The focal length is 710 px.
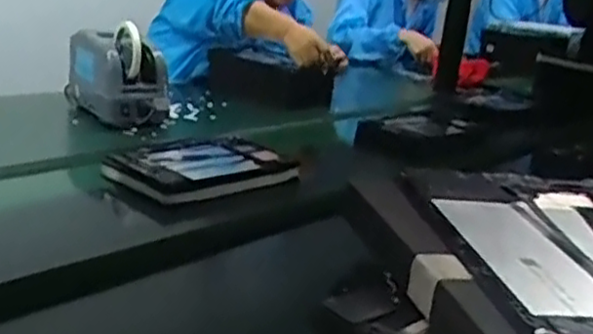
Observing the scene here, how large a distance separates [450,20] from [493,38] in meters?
0.893

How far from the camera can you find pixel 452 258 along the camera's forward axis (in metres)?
0.329

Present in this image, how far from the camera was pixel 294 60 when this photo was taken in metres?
1.525

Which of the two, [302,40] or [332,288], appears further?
[302,40]

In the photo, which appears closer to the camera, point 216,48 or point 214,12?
point 214,12

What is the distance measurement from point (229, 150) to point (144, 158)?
14.6cm

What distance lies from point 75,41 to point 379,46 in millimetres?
1137

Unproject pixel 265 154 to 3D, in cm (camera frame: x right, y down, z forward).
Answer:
(-4.7, -1.9, 108.6)

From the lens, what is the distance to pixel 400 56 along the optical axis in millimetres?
2198

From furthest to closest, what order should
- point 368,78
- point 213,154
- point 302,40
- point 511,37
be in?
point 511,37
point 368,78
point 302,40
point 213,154

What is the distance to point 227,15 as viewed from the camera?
150.2cm

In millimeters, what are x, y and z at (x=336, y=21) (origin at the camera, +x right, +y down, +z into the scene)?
(132, -472, 2316)

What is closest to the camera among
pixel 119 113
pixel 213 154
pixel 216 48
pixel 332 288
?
pixel 332 288

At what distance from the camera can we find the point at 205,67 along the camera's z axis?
5.038 feet

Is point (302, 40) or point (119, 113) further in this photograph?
point (302, 40)

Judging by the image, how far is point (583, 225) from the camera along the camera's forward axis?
38.8 centimetres

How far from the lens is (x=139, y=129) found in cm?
117.8

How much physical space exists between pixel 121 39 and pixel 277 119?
51.2 cm

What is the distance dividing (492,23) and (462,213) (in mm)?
2360

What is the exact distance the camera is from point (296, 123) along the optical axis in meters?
1.544

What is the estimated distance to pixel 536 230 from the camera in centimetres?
37.2

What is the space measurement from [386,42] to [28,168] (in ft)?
4.730

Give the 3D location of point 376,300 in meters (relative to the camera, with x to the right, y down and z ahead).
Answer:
(0.038, 0.062, 0.332)
